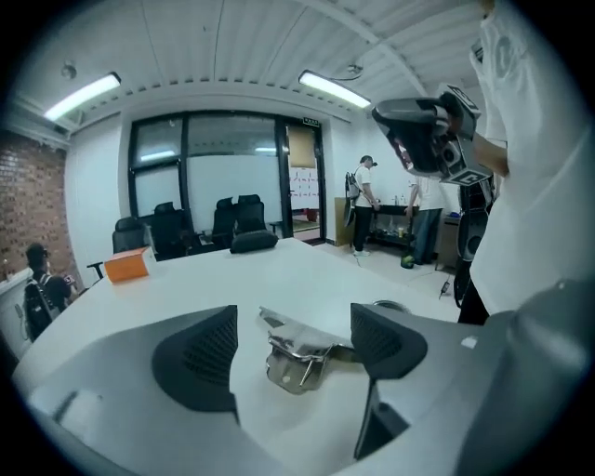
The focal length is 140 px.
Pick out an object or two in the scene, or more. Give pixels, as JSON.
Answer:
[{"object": "clip", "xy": [296, 354]}]

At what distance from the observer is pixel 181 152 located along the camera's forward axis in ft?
5.20

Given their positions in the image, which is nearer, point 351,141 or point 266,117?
point 266,117

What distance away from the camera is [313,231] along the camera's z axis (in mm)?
3123

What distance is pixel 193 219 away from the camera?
6.351 feet

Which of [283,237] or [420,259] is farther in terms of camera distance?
[283,237]

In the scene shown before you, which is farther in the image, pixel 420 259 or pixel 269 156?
pixel 269 156

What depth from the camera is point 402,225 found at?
2289mm

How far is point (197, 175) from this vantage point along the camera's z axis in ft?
6.00

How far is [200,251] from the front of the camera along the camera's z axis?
1.61m

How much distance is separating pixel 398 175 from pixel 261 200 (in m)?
2.53

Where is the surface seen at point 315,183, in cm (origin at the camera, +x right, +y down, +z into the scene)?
(36.4, -112.8, 282.1)

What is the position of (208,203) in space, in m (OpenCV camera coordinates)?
(-1.444, -0.549, 2.001)

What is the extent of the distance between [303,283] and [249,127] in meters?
2.80

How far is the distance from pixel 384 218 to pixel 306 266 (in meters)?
2.86

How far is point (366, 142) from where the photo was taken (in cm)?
243.0

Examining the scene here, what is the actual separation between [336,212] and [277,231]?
1.22 meters

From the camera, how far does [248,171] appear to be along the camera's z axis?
7.208ft
